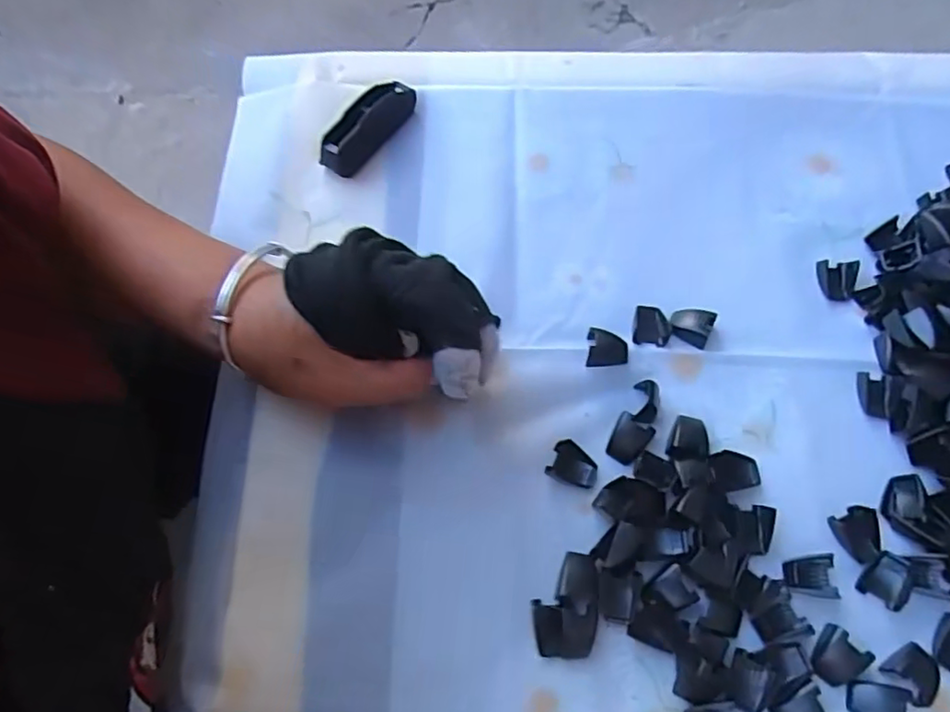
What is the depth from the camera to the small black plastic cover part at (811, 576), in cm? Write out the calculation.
Edge pixels: (781, 566), (833, 566)
Actual size parallel to the image plane ≈ 2.4 cm
Apparent size = 833 − 781 = 52 px
Focal length ≈ 610 px
Depth = focal length × actual size ÷ apparent size = 610 × 2.4 ÷ 52 = 28.2 cm
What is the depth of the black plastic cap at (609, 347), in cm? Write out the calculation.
Edge pixels: (588, 347), (628, 347)
Actual size parallel to the image plane ≈ 2.1 cm
Apparent size = 628 − 588 = 40 px
Depth = focal length × actual size ÷ apparent size = 610 × 2.1 ÷ 40 = 32.0 cm
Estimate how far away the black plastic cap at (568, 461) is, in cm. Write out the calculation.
Edge pixels: (546, 466), (593, 486)
Actual size parallel to the image plane ≈ 2.5 cm
Apparent size = √((593 − 546)² + (486 − 466)²) = 51 px
Depth = focal length × actual size ÷ apparent size = 610 × 2.5 ÷ 51 = 29.9 cm
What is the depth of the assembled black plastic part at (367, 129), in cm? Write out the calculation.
Edge pixels: (405, 85), (326, 168)
Actual size parallel to the image plane ≈ 7.0 cm
Apparent size = √((405 − 326)² + (168 − 85)²) = 115 px
Depth = focal length × actual size ÷ apparent size = 610 × 7.0 ÷ 115 = 37.1 cm
